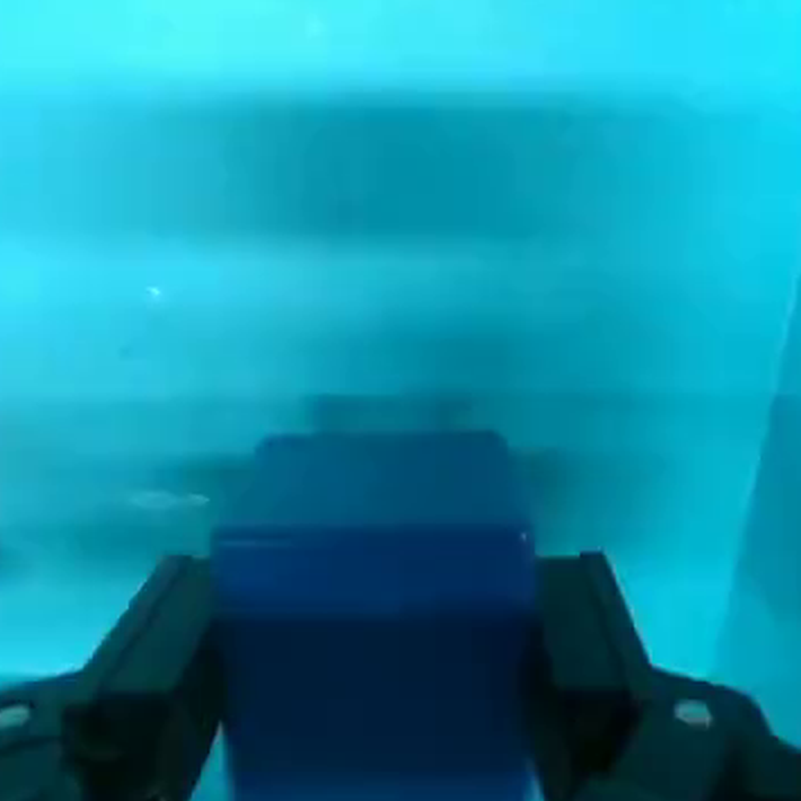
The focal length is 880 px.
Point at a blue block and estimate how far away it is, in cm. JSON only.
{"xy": [373, 560], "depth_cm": 11.9}
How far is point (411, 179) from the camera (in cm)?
19.1
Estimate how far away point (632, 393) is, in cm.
21.3
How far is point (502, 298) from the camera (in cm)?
20.2
